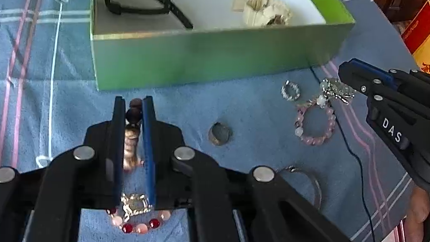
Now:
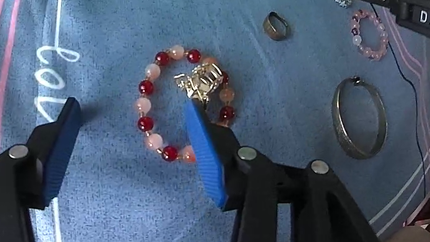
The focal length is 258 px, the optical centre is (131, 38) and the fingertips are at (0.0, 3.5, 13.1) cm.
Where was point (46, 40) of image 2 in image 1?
[42, 151]
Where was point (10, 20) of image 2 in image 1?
[13, 133]
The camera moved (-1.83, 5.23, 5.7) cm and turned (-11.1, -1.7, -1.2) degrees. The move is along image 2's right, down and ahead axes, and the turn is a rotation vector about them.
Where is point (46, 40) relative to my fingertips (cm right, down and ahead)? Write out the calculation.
Match in image 1: (42, 151)
Lens distortion: too large to triangulate
Estimated depth ≈ 14.9 cm
Right of the camera ≈ -5.1 cm
Down from the camera ≈ 0.1 cm
Offset = (right, down, depth) - fingertips = (-5.1, 0.1, 14.9) - (0.0, 3.5, 13.1) = (-5.1, -3.4, 1.8) cm
Between the fingers? no
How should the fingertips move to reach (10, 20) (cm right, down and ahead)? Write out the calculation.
Match in image 1: (13, 133)
Lens distortion: too large to triangulate
Estimated depth ≈ 15.6 cm
Right of the camera ≈ -8.0 cm
Down from the camera ≈ -1.2 cm
Offset = (right, down, depth) - fingertips = (-8.0, -1.2, 15.6) - (0.0, 3.5, 13.1) = (-8.0, -4.7, 2.5) cm
Between the fingers? no
